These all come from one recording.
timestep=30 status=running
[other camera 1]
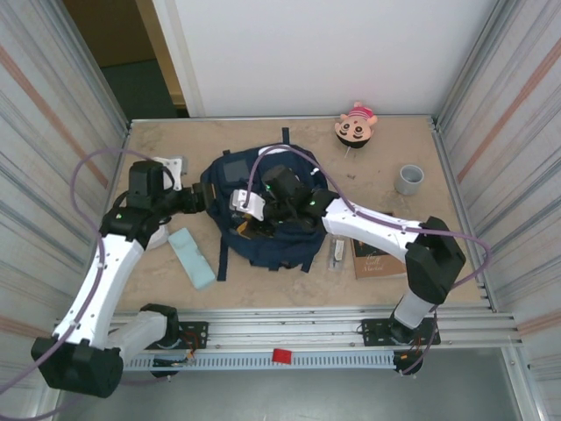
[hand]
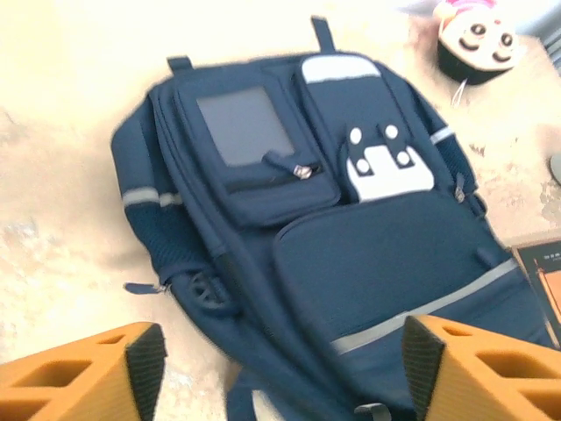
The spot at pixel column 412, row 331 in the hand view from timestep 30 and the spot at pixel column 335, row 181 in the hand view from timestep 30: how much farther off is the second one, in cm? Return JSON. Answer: {"value_cm": 24.6}
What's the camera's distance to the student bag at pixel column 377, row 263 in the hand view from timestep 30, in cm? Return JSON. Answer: {"value_cm": 28.8}
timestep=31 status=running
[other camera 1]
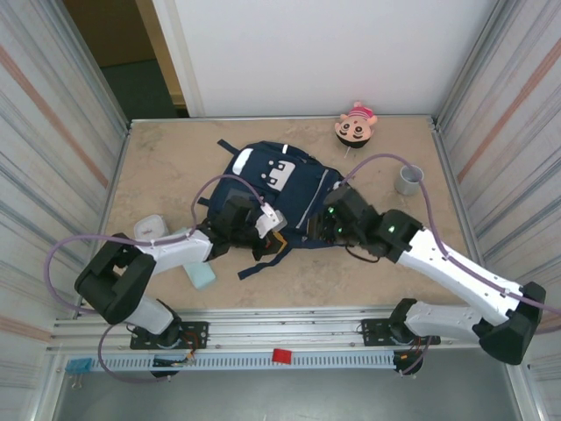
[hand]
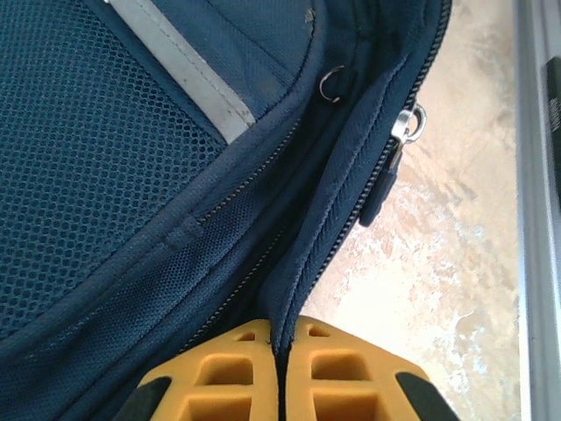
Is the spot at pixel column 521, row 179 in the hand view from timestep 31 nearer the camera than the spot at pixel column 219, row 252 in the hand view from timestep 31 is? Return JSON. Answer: {"value": false}
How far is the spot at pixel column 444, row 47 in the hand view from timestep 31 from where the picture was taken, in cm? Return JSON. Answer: {"value_cm": 32.8}
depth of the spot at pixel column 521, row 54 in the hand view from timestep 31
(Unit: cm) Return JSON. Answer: {"value_cm": 36.6}
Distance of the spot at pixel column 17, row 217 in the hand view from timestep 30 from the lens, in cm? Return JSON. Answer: {"value_cm": 28.8}
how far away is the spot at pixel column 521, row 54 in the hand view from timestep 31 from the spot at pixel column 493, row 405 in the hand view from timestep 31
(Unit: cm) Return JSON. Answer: {"value_cm": 36.1}
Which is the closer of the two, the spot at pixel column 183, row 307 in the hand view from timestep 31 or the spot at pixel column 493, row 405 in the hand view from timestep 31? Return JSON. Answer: {"value": "spot at pixel column 183, row 307 in the hand view from timestep 31"}
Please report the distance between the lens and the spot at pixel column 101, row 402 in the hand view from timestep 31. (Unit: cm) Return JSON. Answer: {"value_cm": 8.3}
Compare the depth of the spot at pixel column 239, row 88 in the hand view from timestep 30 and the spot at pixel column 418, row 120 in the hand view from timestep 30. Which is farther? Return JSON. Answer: {"value": "spot at pixel column 418, row 120 in the hand view from timestep 30"}
